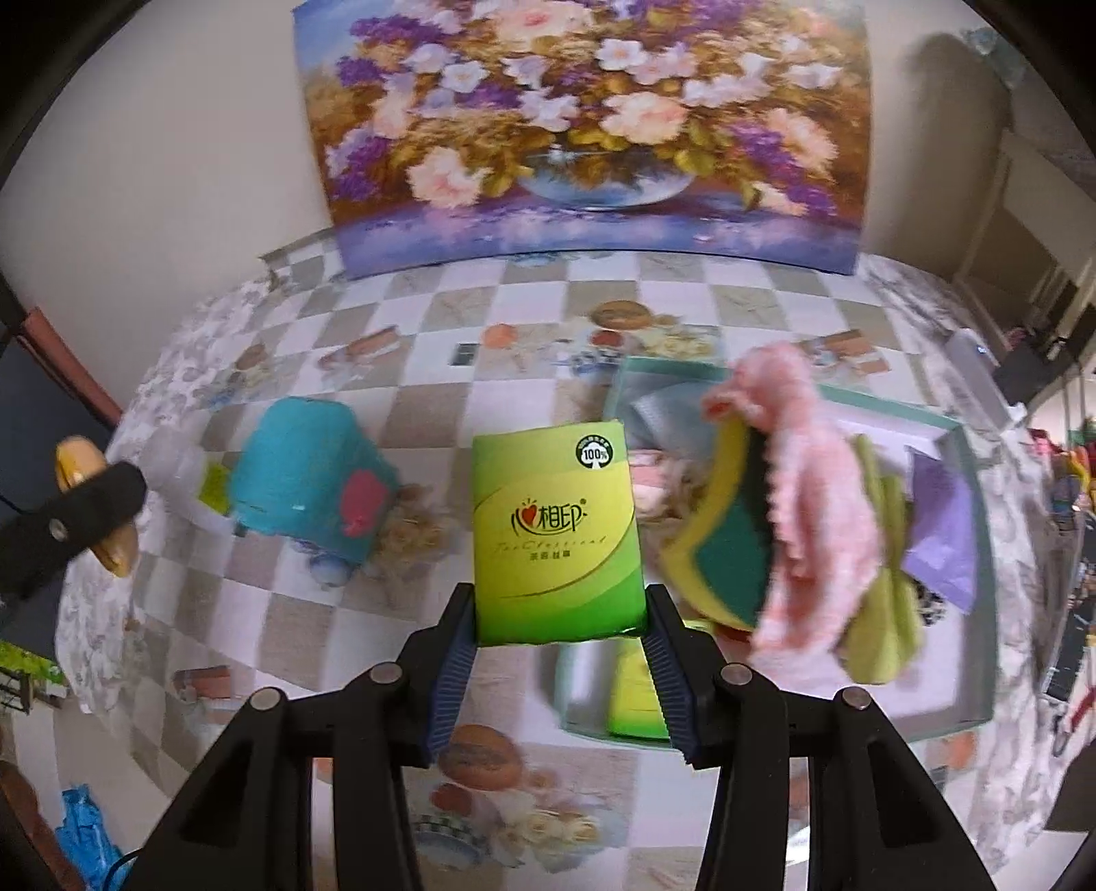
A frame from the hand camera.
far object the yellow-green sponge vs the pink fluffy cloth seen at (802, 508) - the yellow-green sponge
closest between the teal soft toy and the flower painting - the teal soft toy
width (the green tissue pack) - 45 mm
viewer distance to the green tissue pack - 115 mm
